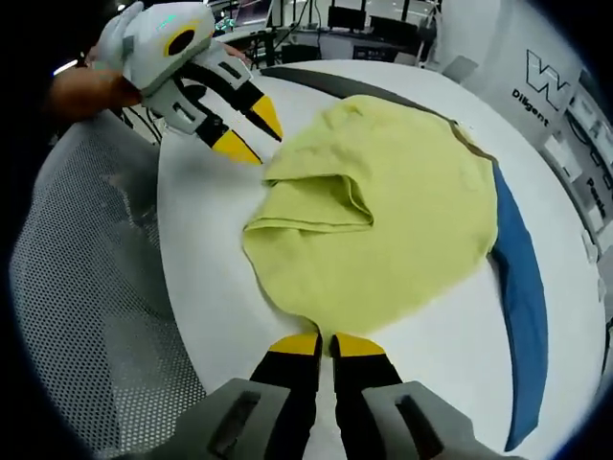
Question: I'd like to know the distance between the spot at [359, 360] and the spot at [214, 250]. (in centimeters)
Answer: 14.3

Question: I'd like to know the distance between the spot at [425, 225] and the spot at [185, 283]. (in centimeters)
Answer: 22.4

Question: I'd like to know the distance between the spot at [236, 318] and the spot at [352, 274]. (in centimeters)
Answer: 9.5

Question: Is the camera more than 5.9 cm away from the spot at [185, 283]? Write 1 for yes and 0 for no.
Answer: 1

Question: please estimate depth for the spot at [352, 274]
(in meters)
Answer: 0.151

